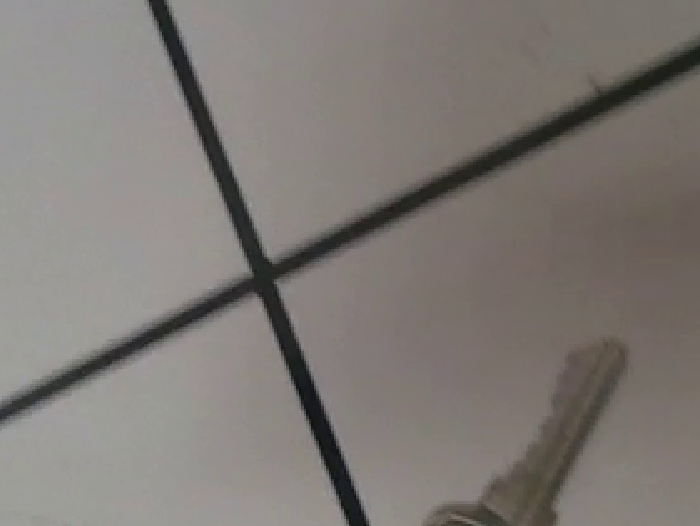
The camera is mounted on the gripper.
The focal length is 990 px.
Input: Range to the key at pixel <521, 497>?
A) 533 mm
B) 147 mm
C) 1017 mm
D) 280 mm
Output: B
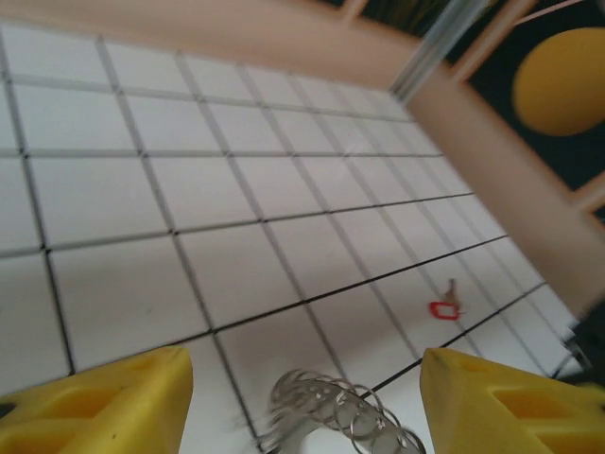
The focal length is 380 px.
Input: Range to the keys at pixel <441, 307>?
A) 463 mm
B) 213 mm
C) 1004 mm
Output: A
